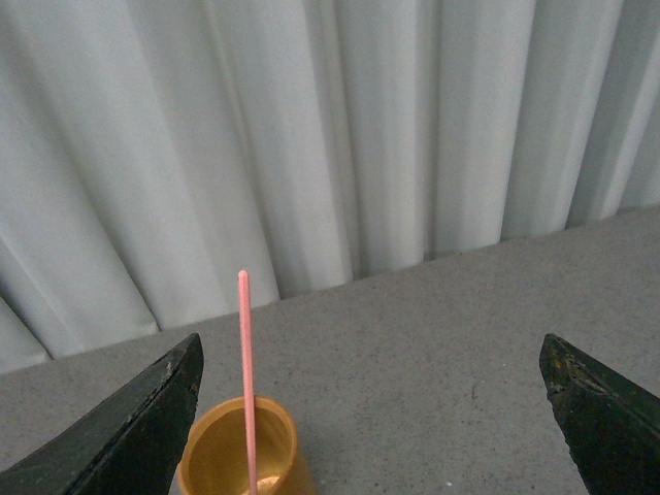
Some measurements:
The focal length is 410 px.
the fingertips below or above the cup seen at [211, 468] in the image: Above.
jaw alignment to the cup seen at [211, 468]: Left: 9.5 cm, down: 21.7 cm.
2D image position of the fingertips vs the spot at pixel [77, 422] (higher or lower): Higher.
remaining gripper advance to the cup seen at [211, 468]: 10.3 cm.
